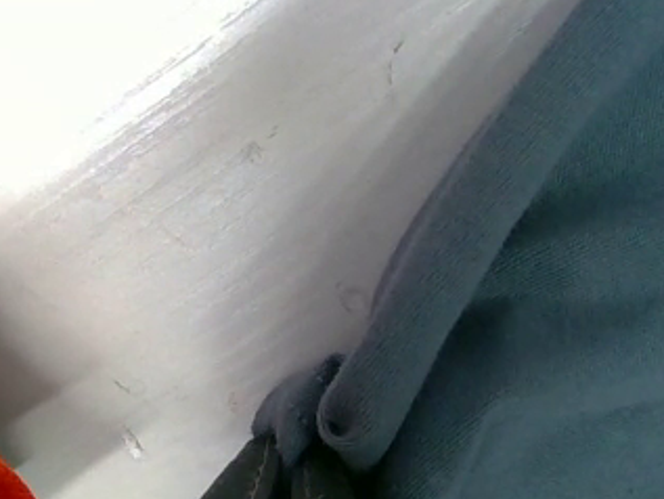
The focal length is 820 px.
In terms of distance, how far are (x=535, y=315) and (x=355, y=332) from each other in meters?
0.03

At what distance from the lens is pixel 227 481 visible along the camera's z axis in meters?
0.12

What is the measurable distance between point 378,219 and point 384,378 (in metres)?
0.03

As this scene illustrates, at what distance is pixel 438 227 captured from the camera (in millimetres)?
122

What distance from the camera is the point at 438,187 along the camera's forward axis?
0.13m

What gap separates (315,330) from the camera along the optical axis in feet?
0.46

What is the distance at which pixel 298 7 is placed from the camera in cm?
12.1

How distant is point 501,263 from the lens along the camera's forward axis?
133mm

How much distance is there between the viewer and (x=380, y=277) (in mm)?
135

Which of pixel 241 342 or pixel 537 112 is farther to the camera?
pixel 241 342

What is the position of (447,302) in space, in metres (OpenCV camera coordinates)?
(0.018, 0.008, 0.125)

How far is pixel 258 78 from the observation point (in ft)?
0.41

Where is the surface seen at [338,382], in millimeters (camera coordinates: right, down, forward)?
(1, 21, 130)

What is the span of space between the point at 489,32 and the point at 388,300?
4.1 cm

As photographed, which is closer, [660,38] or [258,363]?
[660,38]

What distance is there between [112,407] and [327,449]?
0.04 m

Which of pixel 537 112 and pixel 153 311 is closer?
pixel 537 112

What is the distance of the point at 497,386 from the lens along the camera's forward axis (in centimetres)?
13.6

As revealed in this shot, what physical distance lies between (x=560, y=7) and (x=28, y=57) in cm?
7.7

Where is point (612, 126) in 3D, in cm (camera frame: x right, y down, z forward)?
(4.2, -1.8, 12.7)
